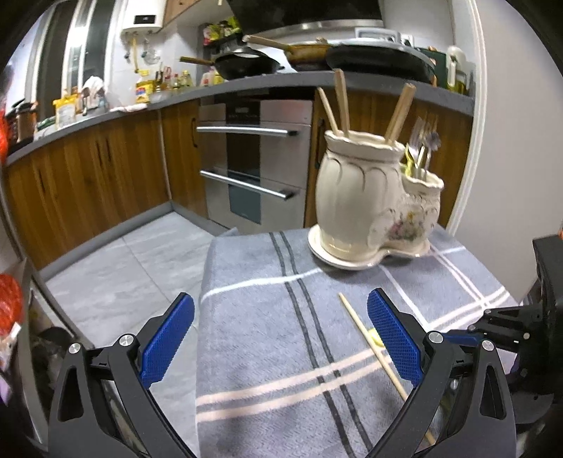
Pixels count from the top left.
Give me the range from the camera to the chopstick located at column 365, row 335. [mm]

175 millimetres, roughly.

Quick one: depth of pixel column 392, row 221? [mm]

The camera is 209 millimetres from pixel column 392, row 221.

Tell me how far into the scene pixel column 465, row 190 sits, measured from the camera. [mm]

About 311 millimetres.

